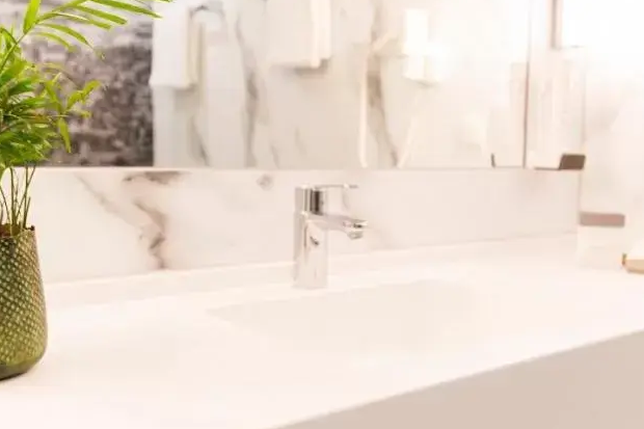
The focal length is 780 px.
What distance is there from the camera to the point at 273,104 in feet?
3.76

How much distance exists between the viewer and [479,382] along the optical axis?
63cm

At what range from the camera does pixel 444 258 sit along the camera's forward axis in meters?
1.34

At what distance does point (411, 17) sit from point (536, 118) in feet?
1.05

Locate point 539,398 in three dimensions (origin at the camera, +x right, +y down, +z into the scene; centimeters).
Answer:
(20, 17, 69)

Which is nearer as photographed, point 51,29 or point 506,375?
point 506,375

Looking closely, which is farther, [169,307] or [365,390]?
[169,307]

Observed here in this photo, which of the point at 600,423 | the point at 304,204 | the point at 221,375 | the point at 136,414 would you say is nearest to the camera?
the point at 136,414

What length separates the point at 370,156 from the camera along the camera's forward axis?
127 centimetres

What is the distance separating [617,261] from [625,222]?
0.13 m

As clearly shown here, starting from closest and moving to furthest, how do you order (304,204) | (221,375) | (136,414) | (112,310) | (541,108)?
(136,414)
(221,375)
(112,310)
(304,204)
(541,108)

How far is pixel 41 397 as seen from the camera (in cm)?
59

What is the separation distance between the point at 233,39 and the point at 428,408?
668 mm

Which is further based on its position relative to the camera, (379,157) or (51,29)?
(379,157)

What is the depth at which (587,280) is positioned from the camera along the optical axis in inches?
47.4

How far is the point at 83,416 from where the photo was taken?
21.4 inches

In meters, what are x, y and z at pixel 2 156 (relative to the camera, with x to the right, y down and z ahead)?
(-0.26, -0.05, 0.64)

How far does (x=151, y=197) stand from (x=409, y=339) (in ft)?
1.38

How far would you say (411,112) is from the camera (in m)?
1.34

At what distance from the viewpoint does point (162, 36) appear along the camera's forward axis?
1.03m

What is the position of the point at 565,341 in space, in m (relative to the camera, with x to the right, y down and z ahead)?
(0.24, 0.12, 0.74)

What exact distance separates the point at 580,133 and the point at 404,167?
42 centimetres

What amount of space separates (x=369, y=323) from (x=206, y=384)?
1.66 ft
